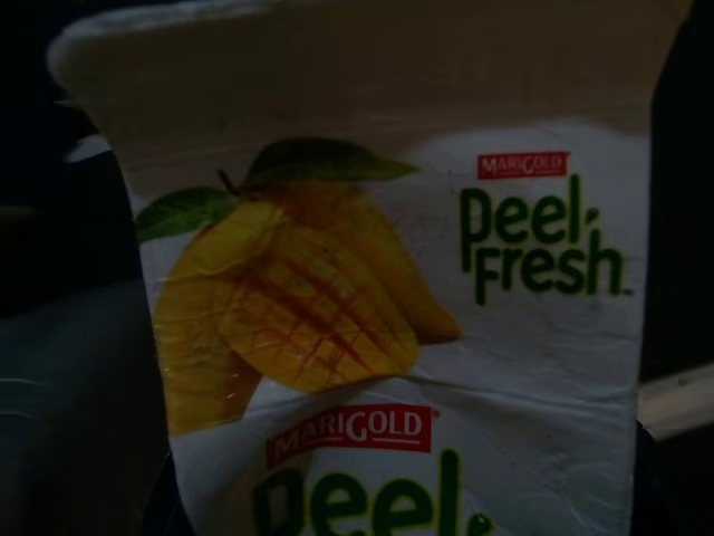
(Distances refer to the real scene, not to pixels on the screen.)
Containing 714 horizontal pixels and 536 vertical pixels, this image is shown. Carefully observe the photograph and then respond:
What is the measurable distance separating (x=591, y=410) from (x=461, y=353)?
0.78 inches

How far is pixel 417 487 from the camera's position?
2.74 inches

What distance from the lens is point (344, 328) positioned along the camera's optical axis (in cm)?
6.7

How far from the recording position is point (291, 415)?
0.067 meters

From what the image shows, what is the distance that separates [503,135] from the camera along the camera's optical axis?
0.060 m

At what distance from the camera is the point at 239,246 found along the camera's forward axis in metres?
0.064

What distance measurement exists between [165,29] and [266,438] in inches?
2.38

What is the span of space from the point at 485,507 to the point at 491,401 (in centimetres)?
1.7

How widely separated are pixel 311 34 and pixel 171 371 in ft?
0.167

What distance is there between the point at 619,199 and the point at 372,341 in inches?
1.56

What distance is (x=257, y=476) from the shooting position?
0.067m

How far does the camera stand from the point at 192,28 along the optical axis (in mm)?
64

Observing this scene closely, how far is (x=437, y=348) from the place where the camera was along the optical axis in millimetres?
67

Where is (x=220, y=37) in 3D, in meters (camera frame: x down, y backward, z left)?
(-0.032, -0.064, 0.019)

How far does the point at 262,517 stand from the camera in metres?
0.068

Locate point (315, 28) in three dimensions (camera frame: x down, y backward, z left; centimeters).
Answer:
(-3.2, -6.2, 0.6)

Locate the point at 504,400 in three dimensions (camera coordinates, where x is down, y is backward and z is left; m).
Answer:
(0.020, -0.066, -0.022)

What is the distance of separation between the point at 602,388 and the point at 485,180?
0.034m
